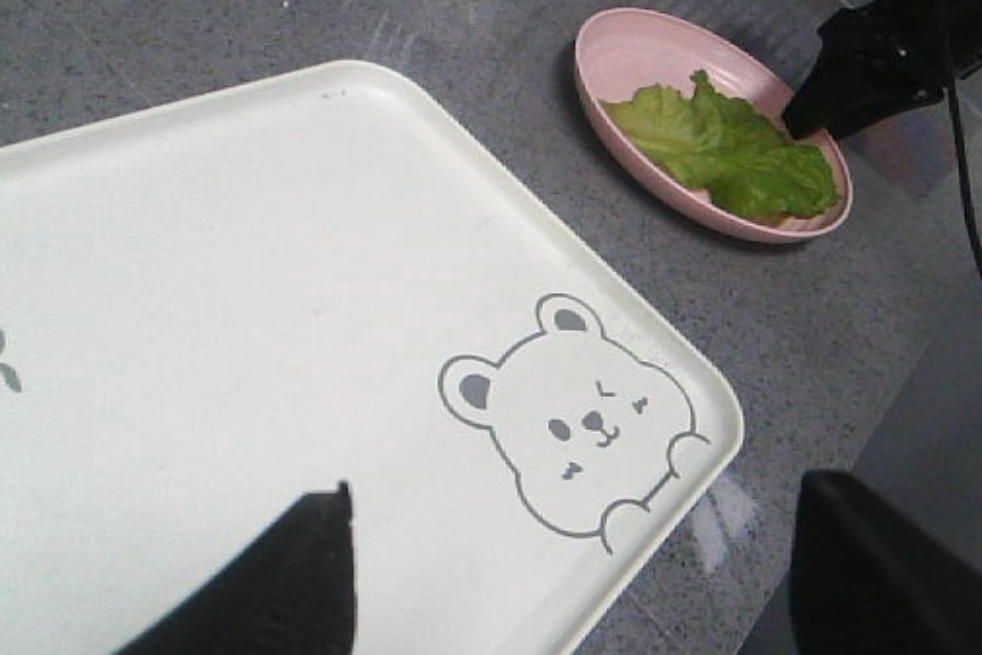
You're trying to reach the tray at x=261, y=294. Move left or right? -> left
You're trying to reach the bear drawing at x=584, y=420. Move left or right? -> right
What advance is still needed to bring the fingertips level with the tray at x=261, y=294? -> around 25 centimeters
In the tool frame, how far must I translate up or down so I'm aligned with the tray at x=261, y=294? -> down by 6 centimeters
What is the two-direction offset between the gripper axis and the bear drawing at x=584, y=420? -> right by 1 centimeter, down by 12 centimeters
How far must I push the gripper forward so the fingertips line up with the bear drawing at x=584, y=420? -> around 26 centimeters
